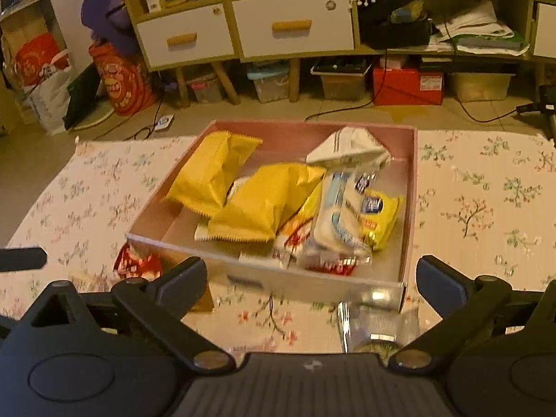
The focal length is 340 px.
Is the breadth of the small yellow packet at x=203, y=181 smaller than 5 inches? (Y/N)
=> Y.
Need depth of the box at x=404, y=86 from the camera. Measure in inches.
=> 40 inches.
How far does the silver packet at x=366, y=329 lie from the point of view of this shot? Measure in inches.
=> 9 inches.
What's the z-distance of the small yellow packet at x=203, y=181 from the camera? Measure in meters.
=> 0.31 meters.
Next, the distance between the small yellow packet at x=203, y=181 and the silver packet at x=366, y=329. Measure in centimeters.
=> 19 centimeters.
